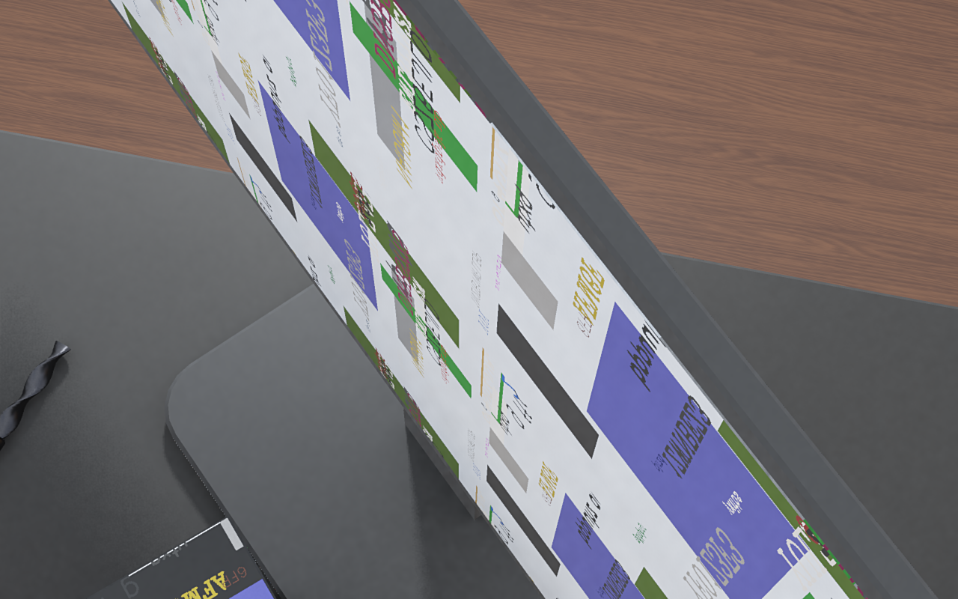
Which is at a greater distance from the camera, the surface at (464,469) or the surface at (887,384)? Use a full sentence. When the surface at (464,469) and the surface at (887,384) are compared by camera distance, the farther is the surface at (887,384).
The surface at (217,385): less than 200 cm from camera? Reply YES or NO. YES
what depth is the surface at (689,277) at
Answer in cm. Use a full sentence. The z-distance from the camera to the surface at (689,277) is 81.8 cm.
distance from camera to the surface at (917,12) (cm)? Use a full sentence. The surface at (917,12) appears at a camera distance of 184.1 cm.
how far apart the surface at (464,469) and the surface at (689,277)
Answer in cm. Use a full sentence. The distance of the surface at (464,469) from the surface at (689,277) is about 22.3 cm.
